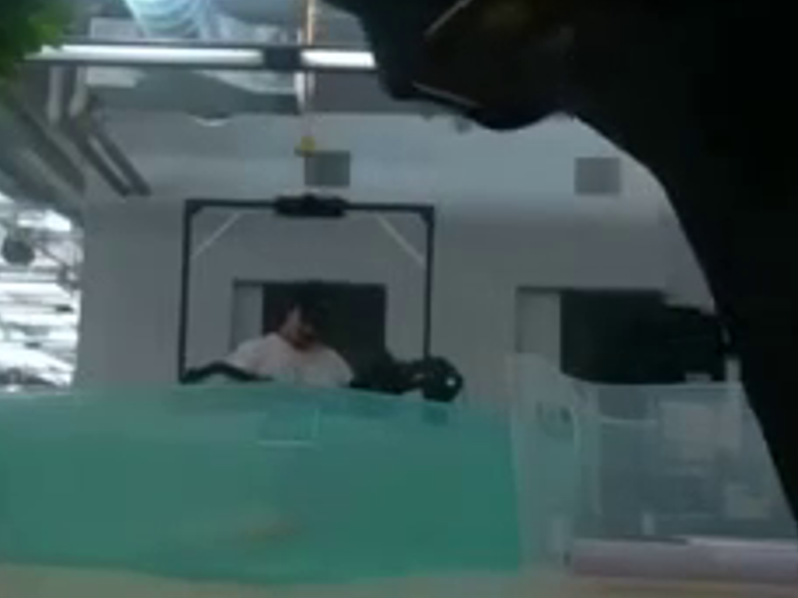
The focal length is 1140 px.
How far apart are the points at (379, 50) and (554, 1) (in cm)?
3.3
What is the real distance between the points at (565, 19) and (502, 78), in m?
0.018
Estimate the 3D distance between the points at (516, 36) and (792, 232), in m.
0.079
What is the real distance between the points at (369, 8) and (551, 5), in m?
0.033
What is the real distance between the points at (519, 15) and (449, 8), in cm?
1.7
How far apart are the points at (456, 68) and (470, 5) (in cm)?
1.8
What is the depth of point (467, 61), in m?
0.216
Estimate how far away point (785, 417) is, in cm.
16.0
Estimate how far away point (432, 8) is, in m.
0.199
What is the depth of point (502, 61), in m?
0.219
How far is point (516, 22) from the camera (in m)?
0.209
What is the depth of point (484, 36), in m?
0.210
